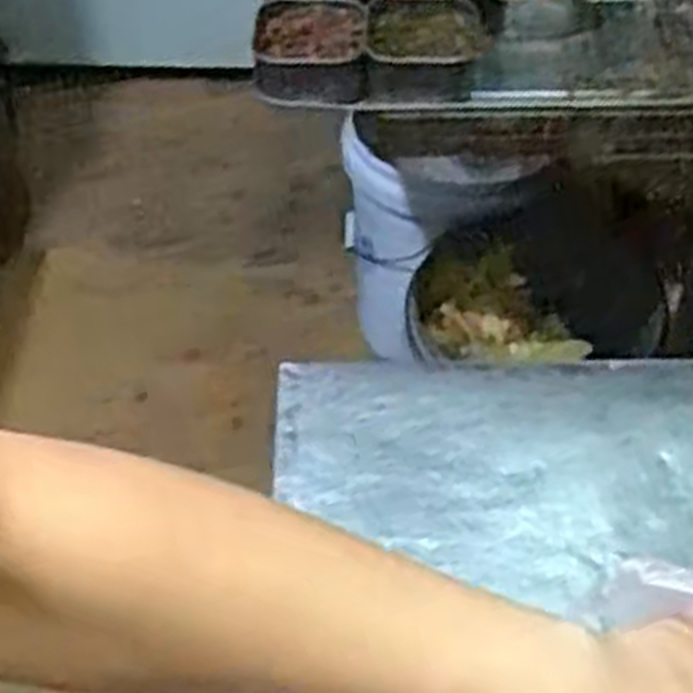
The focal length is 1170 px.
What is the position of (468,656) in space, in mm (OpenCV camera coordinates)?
(40, 102, 384)

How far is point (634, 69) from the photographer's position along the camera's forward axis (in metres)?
1.120

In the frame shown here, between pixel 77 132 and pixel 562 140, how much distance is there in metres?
1.327

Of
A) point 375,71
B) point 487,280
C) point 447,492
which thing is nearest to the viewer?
point 447,492

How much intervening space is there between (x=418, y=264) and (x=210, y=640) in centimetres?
134.7

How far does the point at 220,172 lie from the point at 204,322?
0.365m

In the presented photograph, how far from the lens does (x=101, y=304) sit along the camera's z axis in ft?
6.683

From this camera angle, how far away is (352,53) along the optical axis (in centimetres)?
111.4

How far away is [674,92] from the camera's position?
1097 millimetres

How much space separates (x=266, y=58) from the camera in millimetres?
1127

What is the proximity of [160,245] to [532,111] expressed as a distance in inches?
42.89

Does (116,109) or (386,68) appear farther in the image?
(116,109)

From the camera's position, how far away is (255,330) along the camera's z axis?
199.4 cm

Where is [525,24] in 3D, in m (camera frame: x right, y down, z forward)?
(0.178, -0.320, 1.148)

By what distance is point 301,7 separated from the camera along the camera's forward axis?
1.170 m

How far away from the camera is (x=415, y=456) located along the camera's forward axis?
772 mm

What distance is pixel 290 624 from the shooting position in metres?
0.362

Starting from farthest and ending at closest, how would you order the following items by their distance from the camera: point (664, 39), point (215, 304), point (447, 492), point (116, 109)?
point (116, 109) > point (215, 304) > point (664, 39) > point (447, 492)

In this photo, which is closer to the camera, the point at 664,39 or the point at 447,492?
the point at 447,492

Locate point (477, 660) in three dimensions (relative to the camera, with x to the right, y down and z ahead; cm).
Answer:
(4.3, 10.3, 38.5)

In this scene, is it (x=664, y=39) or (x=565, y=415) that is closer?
(x=565, y=415)

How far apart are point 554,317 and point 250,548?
3.963 feet

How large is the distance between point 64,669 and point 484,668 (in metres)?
0.133
